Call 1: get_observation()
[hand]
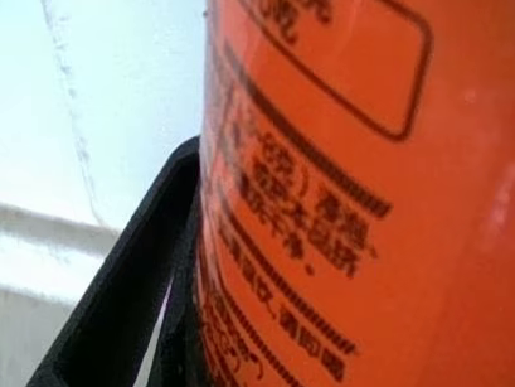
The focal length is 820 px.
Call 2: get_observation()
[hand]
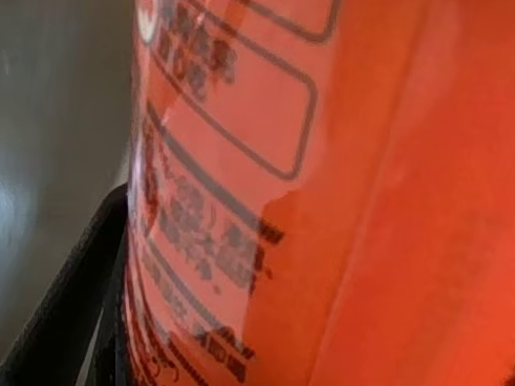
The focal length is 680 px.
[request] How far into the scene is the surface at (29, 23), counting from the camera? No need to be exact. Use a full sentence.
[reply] Relative to the camera, the surface at (29, 23) sits at a depth of 0.43 m.
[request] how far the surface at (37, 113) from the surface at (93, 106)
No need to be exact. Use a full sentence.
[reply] The vector from the surface at (37, 113) to the surface at (93, 106) has a length of 0.05 m.
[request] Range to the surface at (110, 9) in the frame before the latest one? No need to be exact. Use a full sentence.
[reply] Measured from the camera, the surface at (110, 9) in the frame before the latest one is 0.24 m away.
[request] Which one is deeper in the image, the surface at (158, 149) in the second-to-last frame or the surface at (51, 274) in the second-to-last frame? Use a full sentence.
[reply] Out of the surface at (51, 274) in the second-to-last frame and the surface at (158, 149) in the second-to-last frame, the one further from the camera is the surface at (51, 274) in the second-to-last frame.
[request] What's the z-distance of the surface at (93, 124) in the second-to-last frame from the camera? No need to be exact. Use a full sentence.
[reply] The distance from the camera to the surface at (93, 124) in the second-to-last frame is 0.28 m.
